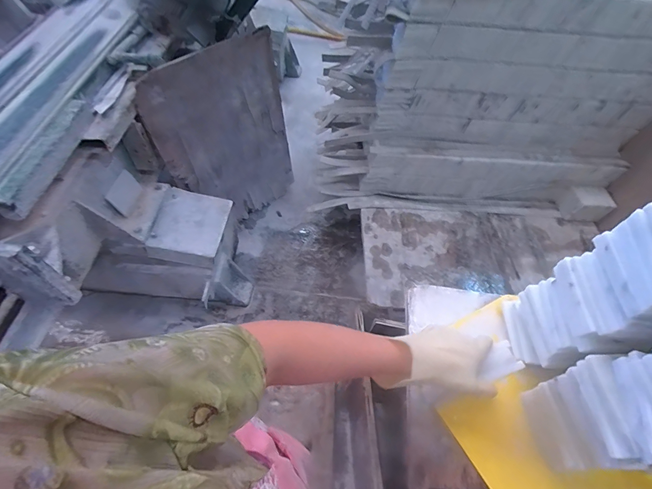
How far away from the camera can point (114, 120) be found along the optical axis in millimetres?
1027

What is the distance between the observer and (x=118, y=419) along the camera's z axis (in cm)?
16.7

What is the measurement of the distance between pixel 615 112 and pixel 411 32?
838 millimetres

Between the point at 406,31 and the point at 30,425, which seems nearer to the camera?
the point at 30,425

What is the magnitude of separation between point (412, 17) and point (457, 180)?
2.073ft

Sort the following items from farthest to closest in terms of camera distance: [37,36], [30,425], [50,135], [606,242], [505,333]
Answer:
[37,36] > [50,135] > [505,333] > [606,242] > [30,425]

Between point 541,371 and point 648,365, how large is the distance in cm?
19.0

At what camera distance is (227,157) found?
1469 mm

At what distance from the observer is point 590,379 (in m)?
0.395

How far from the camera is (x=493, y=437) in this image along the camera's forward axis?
19.63 inches

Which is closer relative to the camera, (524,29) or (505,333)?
(505,333)

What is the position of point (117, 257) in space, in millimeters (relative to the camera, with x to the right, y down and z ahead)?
(-730, 47, 1209)

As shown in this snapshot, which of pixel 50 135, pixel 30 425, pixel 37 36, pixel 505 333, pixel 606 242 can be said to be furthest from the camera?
pixel 37 36

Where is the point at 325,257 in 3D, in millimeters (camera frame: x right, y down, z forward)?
(-4, 62, 1601)

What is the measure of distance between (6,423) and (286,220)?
5.334 ft

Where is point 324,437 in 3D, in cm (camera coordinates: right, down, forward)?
(-0.5, 66.5, 118.9)

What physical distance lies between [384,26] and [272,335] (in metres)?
1.179

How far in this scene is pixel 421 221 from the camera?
1.433 meters

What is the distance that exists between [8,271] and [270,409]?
0.867m

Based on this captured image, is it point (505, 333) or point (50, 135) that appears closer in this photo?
point (505, 333)

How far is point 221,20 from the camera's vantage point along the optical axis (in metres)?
1.170

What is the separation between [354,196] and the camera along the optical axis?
1.473 meters

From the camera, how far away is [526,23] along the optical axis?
104.7 centimetres
